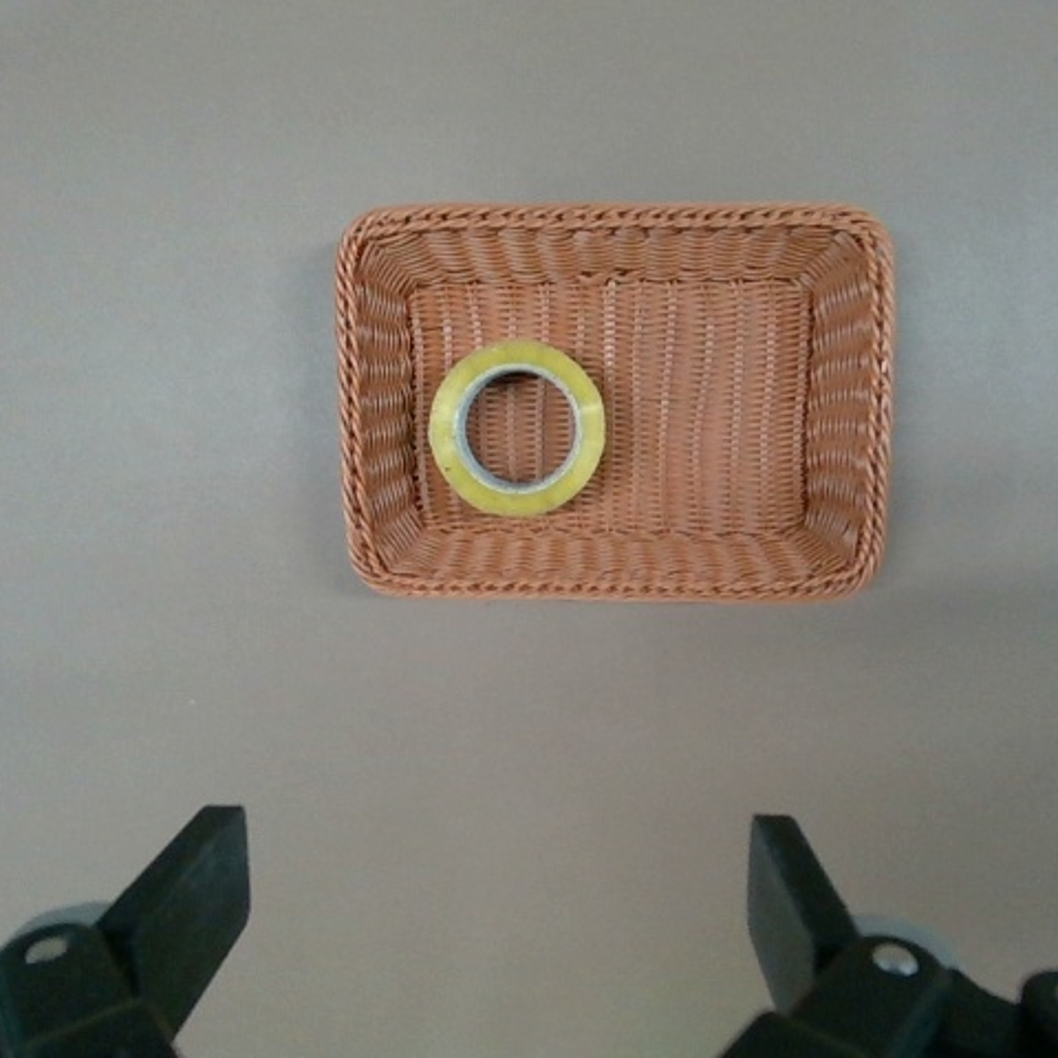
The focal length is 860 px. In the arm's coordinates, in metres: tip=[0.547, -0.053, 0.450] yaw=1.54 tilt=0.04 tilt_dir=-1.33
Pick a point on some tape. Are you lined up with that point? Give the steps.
Tape: pixel (470, 479)
Going straight down, the gripper lands at: (563, 569)
Gap right in the image: about -0.062 m
Gap up in the image: about 0.061 m
Image right, in the arm's axes = (cos(yaw), sin(yaw)) = (cos(1.54), sin(1.54)) = (0.031, 1.000)
Image up, in the arm's axes = (-sin(yaw), cos(yaw)) = (-1.000, 0.031)
Move = gap right * image right + gap up * image up = -0.062 * (0.031, 1.000) + 0.061 * (-1.000, 0.031) = (-0.063, -0.060) m
New position = tip + move = (0.547, -0.053) + (-0.063, -0.060) = (0.484, -0.113) m
Distance to move = sqrt((-0.063)^2 + (-0.060)^2) = 0.087 m
Lined up (within 0.02 m)? 0.087 >= 0.02, so no
